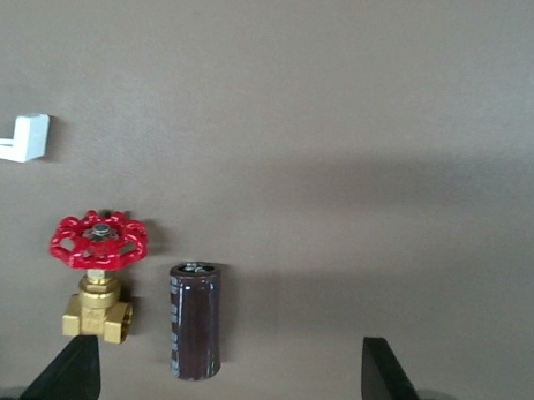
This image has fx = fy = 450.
Prompt: Rotate the picture so its left edge becomes the top. Is the brown cylindrical capacitor now below or above the red-handled brass valve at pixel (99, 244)?
[1] above
[2] below
Response: [2] below

Prompt: In pixel coordinates, is x of the brown cylindrical capacitor minus x of the red-handled brass valve negative or positive?
[1] positive
[2] negative
Response: [1] positive

